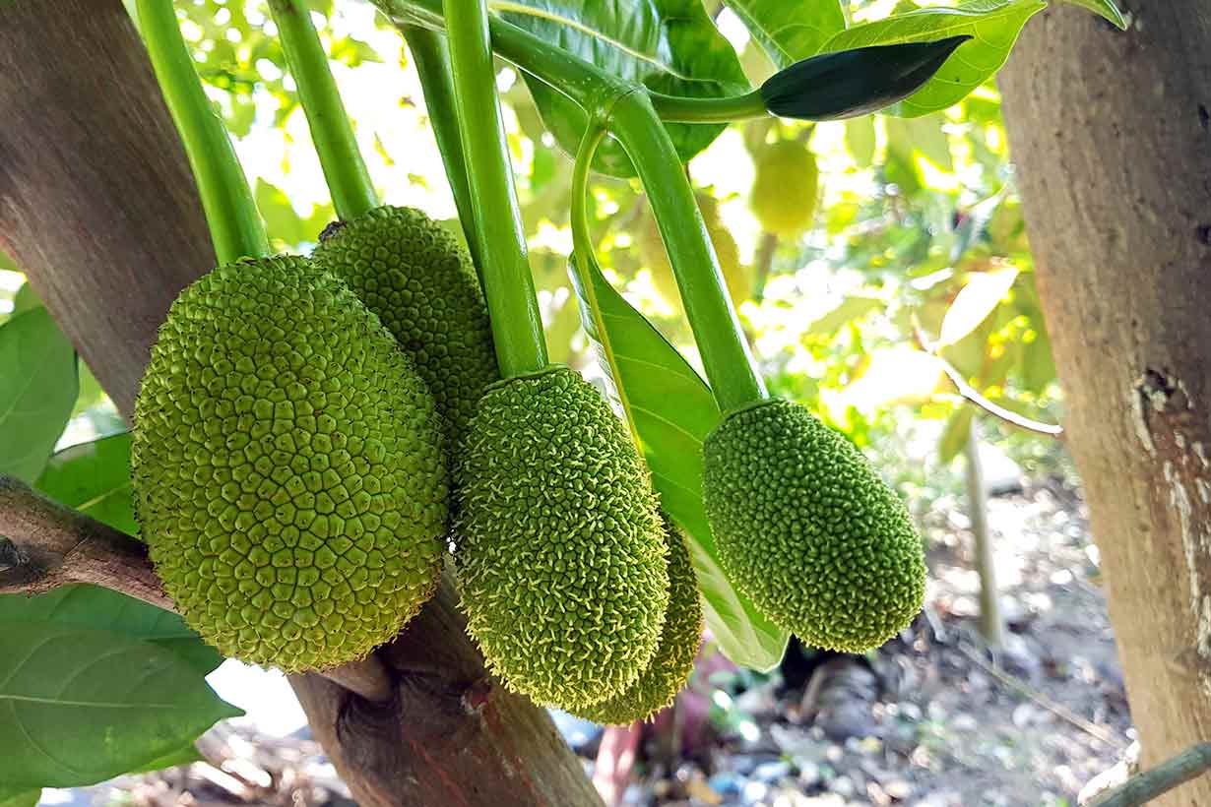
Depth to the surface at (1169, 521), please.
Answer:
72.3 cm
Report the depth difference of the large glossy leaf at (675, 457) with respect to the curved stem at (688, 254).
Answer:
8.5 cm
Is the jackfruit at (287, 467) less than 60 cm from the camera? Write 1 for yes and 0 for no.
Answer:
1
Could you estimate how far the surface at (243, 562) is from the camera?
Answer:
45.5 cm
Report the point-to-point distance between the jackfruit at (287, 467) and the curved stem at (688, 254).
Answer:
15.3 cm
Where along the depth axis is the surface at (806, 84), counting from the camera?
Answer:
50.4 cm
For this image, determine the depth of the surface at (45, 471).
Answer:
57.7 cm
